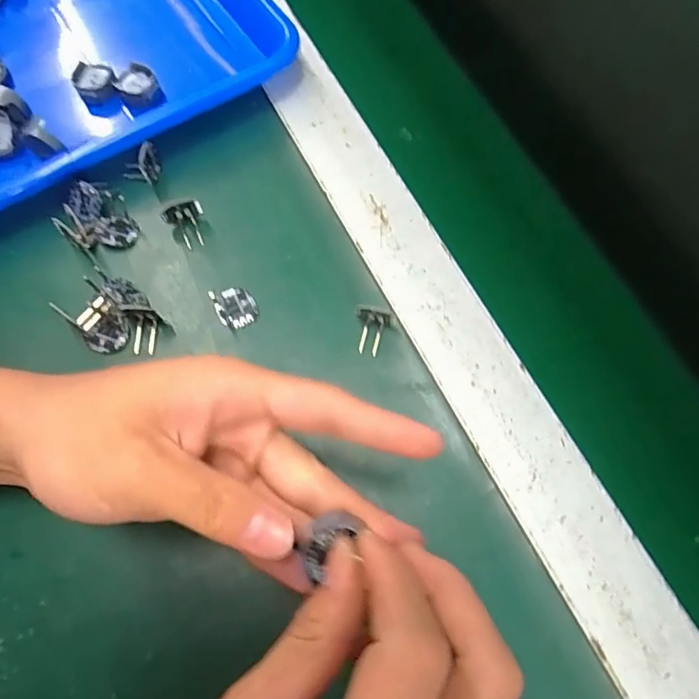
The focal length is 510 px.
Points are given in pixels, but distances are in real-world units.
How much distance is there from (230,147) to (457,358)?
0.670 feet

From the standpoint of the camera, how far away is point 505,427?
0.278 meters

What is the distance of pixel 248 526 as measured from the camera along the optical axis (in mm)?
171

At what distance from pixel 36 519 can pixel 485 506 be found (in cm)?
22.7

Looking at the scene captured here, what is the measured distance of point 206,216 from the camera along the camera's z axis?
321 millimetres

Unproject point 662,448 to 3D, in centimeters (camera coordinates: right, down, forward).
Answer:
(21.4, 6.8, 35.0)

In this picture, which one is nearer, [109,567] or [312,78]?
[109,567]

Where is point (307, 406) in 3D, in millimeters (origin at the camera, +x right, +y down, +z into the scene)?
(-15, 20, 183)

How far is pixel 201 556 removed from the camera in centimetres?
25.6

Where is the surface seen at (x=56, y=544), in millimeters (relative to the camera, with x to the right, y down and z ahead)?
(-144, 96, 251)

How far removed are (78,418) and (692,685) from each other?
11.56 inches

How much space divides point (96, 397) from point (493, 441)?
0.639 ft

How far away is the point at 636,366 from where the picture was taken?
1.128 feet

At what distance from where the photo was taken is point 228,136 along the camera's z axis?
1.128 ft

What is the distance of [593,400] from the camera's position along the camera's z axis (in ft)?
1.210

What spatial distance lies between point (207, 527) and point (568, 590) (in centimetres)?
18.6

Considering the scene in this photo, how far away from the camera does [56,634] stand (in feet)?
0.785

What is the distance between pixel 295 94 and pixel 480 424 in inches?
10.02

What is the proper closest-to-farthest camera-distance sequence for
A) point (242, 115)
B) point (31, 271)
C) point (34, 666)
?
point (34, 666) < point (31, 271) < point (242, 115)

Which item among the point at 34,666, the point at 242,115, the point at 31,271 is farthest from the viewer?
the point at 242,115

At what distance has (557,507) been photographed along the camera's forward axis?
26.4 centimetres

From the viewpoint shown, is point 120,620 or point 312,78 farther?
point 312,78
